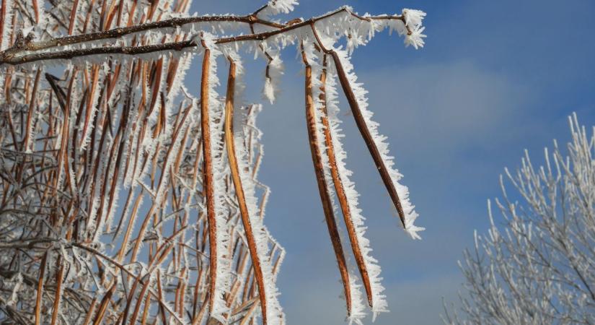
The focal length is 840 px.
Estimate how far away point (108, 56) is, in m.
1.180
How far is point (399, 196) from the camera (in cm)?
102.8
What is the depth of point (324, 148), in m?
1.069
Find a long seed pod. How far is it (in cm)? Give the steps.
Pixel: (323, 183)
Opposite edges: (301, 53), (349, 313)
Size in pixels = √((349 − 301)² + (313 − 53)²) = 264 px
True size ≈ 33.0 cm
Depth = focal length × true size ÷ size in pixels = 840 × 33.0 ÷ 264 = 105.0 cm
